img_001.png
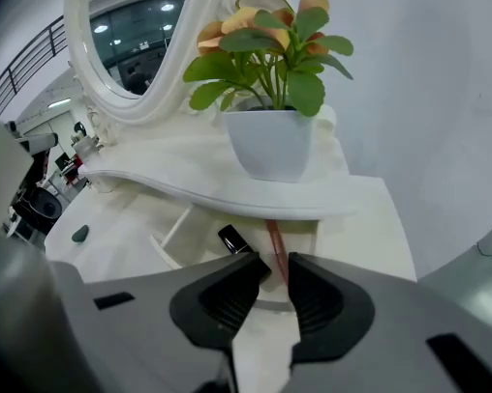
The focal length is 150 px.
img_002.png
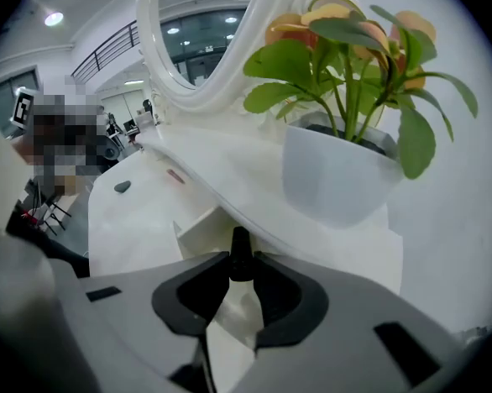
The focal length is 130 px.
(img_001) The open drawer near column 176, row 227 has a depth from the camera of 15cm.
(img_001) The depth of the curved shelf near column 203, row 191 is 15cm.
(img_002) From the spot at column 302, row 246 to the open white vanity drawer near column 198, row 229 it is 10cm.
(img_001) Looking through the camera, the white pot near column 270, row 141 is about 10cm away.
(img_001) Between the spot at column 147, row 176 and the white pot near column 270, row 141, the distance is 19cm.
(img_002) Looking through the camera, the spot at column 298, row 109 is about 12cm away.
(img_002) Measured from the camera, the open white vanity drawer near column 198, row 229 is 13cm away.
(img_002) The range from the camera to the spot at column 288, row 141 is 7cm.
